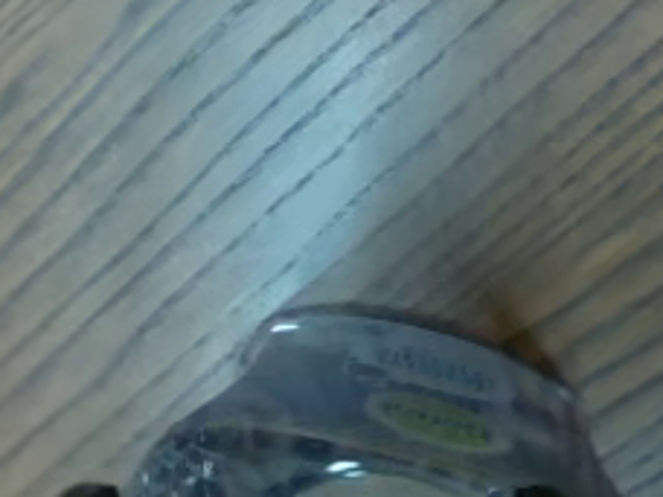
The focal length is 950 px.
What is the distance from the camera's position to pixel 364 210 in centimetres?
23.0

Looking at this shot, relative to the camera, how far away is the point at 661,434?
8.99 inches

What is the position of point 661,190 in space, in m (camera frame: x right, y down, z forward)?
(0.077, -0.014, 0.222)

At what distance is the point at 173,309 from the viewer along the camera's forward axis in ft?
0.783

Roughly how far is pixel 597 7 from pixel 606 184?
0.135 feet

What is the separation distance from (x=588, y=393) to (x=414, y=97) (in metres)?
0.082

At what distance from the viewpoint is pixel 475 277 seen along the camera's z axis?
22.9 cm

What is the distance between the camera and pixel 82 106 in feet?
0.771

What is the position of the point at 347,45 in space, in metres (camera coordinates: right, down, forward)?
(0.004, -0.049, 0.226)

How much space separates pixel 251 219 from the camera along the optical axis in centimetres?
23.4

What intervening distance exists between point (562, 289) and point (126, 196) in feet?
0.359

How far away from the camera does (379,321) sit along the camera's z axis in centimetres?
22.9

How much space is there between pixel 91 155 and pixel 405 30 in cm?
8.4

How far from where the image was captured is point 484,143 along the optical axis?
22.5cm

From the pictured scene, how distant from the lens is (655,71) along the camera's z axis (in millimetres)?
219

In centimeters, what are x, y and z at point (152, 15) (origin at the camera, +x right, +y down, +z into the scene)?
(-4.4, -5.8, 23.0)

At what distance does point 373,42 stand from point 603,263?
75mm

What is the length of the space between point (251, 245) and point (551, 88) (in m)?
0.081
